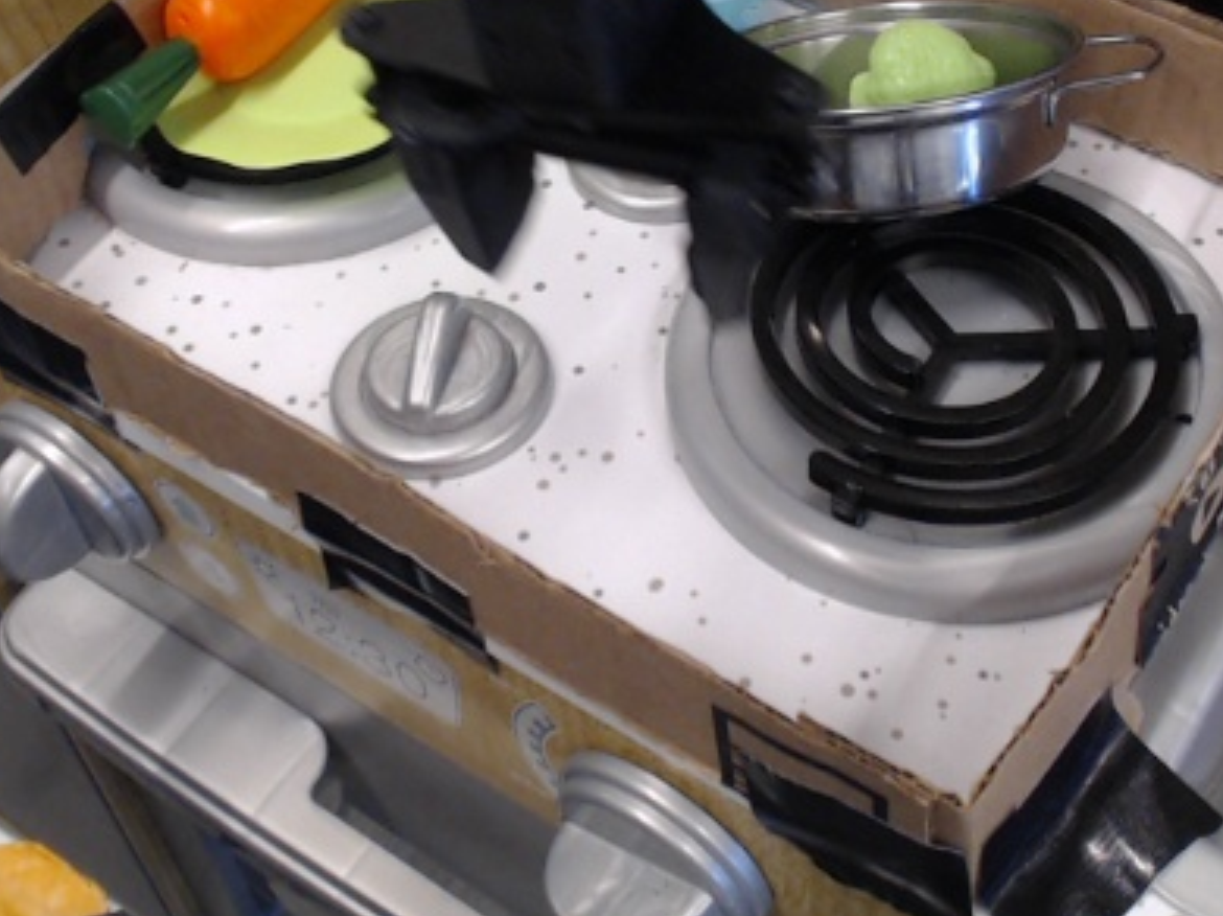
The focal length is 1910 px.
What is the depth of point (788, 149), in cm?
36.4
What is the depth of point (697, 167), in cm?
37.2
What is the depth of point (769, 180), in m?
0.370
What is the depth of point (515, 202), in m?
0.426
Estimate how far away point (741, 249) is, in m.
0.375
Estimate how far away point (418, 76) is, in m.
0.387
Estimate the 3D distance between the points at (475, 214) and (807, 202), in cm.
7.8
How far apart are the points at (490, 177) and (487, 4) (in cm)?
6.9
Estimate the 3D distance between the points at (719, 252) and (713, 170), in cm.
2.0
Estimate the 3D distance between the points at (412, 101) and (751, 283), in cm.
7.8
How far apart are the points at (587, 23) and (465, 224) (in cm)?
7.8
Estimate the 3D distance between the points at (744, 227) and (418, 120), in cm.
7.0
